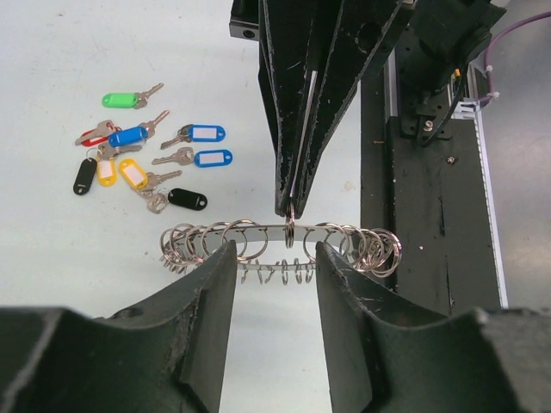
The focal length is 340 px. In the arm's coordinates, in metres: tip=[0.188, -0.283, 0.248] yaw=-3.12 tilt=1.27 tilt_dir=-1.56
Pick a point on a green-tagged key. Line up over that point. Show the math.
Green-tagged key: at (136, 101)
Spot straight below the gripper: (272, 306)
Gap right in the picture ≈ -0.183 m
Gap up in the picture ≈ 0.266 m
Picture right, in the arm's axes = (cos(yaw), sin(yaw)) = (cos(-3.12), sin(-3.12)) = (-1.000, -0.022)
Picture up, in the arm's axes = (-sin(yaw), cos(yaw)) = (0.022, -1.000)
Move = gap right × picture right + gap up × picture up = -0.183 × (-1.000, -0.022) + 0.266 × (0.022, -1.000) = (0.189, -0.262) m
Target = tip + move = (0.188, -0.283) + (0.189, -0.262) = (0.377, -0.545) m
Distance to move = √(0.189² + (-0.262)²) = 0.323 m
Lined up to begin with (within 0.02 m)? 0.323 ≥ 0.02, so no
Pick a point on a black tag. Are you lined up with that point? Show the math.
Black tag: at (184, 198)
Spot straight below the gripper: (272, 306)
Gap right in the picture ≈ -0.105 m
Gap up in the picture ≈ 0.125 m
Picture right, in the arm's axes = (cos(yaw), sin(yaw)) = (cos(-3.12), sin(-3.12)) = (-1.000, -0.022)
Picture up, in the arm's axes = (-sin(yaw), cos(yaw)) = (0.022, -1.000)
Move = gap right × picture right + gap up × picture up = -0.105 × (-1.000, -0.022) + 0.125 × (0.022, -1.000) = (0.108, -0.123) m
Target = tip + move = (0.188, -0.283) + (0.108, -0.123) = (0.296, -0.406) m
Distance to move = √(0.108² + (-0.123)²) = 0.164 m
Lined up (within 0.02 m)? 0.164 ≥ 0.02, so no
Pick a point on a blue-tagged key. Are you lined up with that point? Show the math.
Blue-tagged key: at (205, 158)
Spot straight below the gripper: (272, 306)
Gap right in the picture ≈ -0.085 m
Gap up in the picture ≈ 0.181 m
Picture right, in the arm's axes = (cos(yaw), sin(yaw)) = (cos(-3.12), sin(-3.12)) = (-1.000, -0.022)
Picture up, in the arm's axes = (-sin(yaw), cos(yaw)) = (0.022, -1.000)
Move = gap right × picture right + gap up × picture up = -0.085 × (-1.000, -0.022) + 0.181 × (0.022, -1.000) = (0.089, -0.179) m
Target = tip + move = (0.188, -0.283) + (0.089, -0.179) = (0.277, -0.462) m
Distance to move = √(0.089² + (-0.179)²) = 0.200 m
Lined up (within 0.02 m)? 0.200 ≥ 0.02, so no
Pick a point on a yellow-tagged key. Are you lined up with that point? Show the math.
Yellow-tagged key: at (133, 172)
Spot straight below the gripper: (272, 306)
Gap right in the picture ≈ -0.173 m
Gap up in the picture ≈ 0.160 m
Picture right, in the arm's axes = (cos(yaw), sin(yaw)) = (cos(-3.12), sin(-3.12)) = (-1.000, -0.022)
Picture up, in the arm's axes = (-sin(yaw), cos(yaw)) = (0.022, -1.000)
Move = gap right × picture right + gap up × picture up = -0.173 × (-1.000, -0.022) + 0.160 × (0.022, -1.000) = (0.177, -0.156) m
Target = tip + move = (0.188, -0.283) + (0.177, -0.156) = (0.365, -0.439) m
Distance to move = √(0.177² + (-0.156)²) = 0.236 m
Lined up (within 0.02 m)? 0.236 ≥ 0.02, so no
